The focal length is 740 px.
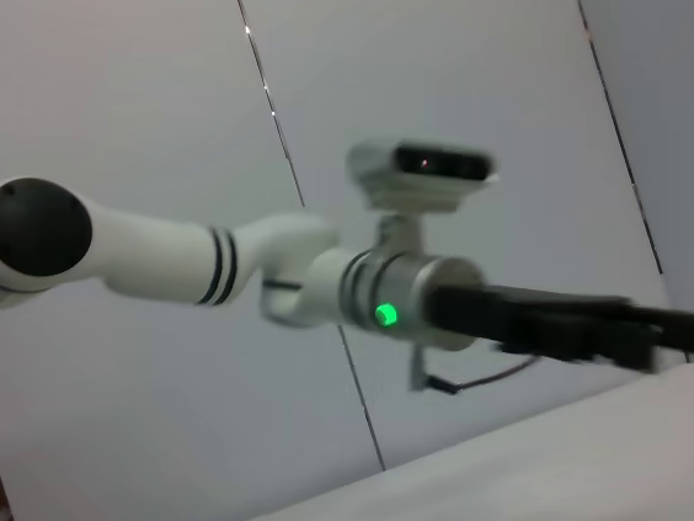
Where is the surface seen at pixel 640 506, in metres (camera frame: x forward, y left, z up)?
(0.543, -0.213, -0.179)

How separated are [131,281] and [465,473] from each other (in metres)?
0.43

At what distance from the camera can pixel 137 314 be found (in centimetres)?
83.0

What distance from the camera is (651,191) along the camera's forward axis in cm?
89.9

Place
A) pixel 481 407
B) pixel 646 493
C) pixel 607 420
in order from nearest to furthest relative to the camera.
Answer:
pixel 646 493 → pixel 607 420 → pixel 481 407

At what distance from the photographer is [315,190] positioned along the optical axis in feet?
2.84

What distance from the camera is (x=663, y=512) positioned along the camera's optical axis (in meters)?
0.52

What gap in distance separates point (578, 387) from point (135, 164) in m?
0.58

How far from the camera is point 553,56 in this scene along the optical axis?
919 millimetres

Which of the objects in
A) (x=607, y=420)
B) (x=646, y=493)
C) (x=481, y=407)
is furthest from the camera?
(x=481, y=407)

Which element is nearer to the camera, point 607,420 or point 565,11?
point 607,420

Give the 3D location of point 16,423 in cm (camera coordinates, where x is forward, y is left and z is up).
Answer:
(80.4, 35.2, -17.4)

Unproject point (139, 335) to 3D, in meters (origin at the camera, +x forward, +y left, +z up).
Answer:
(0.830, 0.230, -0.083)

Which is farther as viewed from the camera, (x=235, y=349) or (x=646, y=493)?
(x=235, y=349)

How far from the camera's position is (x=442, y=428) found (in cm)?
88.1

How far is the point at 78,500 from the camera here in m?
0.81

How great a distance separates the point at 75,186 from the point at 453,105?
44.2cm

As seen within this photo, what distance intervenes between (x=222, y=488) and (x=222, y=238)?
0.43 m

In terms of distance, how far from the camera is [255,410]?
84.7cm

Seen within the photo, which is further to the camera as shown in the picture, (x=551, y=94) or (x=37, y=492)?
(x=551, y=94)

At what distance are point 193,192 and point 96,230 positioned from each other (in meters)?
0.41

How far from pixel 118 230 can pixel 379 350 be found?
1.586ft

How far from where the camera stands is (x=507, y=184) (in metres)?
0.90
